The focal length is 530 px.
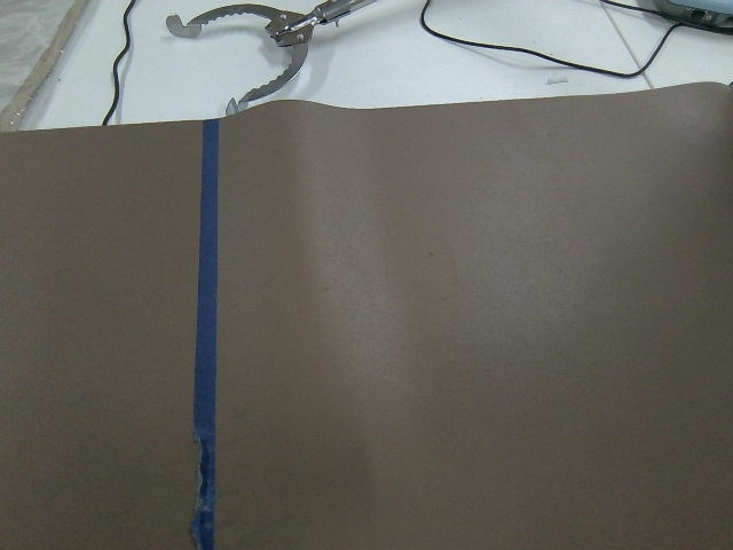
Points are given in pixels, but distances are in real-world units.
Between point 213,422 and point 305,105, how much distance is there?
0.685 ft

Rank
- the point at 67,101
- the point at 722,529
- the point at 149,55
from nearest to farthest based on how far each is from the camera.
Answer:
1. the point at 722,529
2. the point at 67,101
3. the point at 149,55

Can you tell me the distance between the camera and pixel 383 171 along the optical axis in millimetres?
325

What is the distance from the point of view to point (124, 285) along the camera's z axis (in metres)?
0.278

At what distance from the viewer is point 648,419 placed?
252 mm

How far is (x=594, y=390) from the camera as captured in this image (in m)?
0.258

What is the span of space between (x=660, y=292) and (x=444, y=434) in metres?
0.145

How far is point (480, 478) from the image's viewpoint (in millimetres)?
235

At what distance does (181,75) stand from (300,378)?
38.1cm

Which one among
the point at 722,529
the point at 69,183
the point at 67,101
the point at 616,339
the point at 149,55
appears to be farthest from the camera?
the point at 149,55

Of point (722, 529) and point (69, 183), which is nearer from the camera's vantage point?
point (722, 529)

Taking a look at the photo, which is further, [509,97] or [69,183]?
[509,97]

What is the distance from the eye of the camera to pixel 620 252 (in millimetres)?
301

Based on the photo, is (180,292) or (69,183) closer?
(180,292)

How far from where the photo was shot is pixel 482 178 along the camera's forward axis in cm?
32.6

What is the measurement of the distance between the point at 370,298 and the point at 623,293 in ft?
0.449

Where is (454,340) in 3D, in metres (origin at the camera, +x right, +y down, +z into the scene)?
(0.044, 0.032, 0.269)

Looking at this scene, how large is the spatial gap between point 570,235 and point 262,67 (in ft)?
1.165

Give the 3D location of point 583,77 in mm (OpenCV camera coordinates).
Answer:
(218, -202, 537)

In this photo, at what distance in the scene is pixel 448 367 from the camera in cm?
26.2

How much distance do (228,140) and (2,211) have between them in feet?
0.436

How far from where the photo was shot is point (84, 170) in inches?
12.47

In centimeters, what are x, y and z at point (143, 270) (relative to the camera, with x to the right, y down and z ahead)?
(-11.8, -0.4, 28.3)
